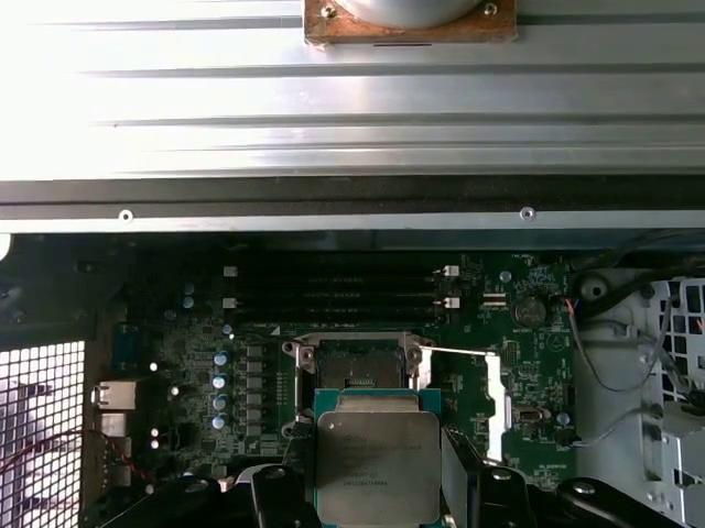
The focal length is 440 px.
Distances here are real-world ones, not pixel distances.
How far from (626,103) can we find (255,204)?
0.309 metres

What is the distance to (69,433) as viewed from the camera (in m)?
0.247

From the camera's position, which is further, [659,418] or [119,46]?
[119,46]

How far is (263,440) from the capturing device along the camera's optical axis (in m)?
0.288

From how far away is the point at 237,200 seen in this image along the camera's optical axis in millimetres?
149

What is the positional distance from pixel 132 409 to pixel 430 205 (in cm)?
22.8

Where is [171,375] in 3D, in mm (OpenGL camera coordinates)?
(-123, -72, -292)

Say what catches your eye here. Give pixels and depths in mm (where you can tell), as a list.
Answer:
- cpu (378,464): 149 mm
- thin wire lever (453,352)

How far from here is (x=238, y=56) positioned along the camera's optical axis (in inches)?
12.93

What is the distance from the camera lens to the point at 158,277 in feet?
0.978

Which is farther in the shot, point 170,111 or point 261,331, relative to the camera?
point 170,111

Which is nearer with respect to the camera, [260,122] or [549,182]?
[549,182]

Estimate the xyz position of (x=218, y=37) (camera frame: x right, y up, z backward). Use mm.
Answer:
(-103, 177, -330)

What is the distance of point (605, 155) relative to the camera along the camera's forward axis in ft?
1.042

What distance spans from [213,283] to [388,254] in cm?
12.1

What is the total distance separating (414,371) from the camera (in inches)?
11.20

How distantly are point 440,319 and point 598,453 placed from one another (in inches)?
5.80

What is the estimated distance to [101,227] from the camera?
0.146 meters
